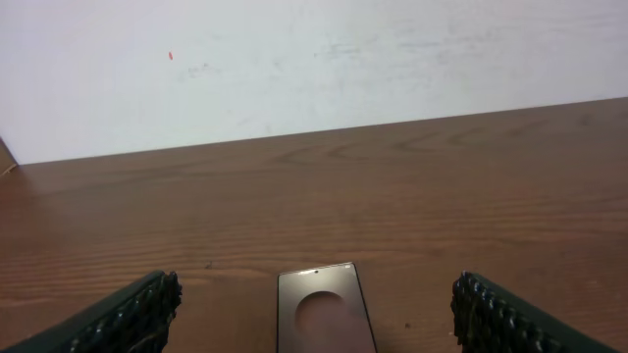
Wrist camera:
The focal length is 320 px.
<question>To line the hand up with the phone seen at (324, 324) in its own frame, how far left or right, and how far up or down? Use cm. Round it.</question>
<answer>It's 1 centimetre to the right and 16 centimetres down in the gripper's frame.</answer>
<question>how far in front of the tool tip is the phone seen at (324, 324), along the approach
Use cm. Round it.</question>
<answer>The phone seen at (324, 324) is 11 centimetres ahead.</answer>
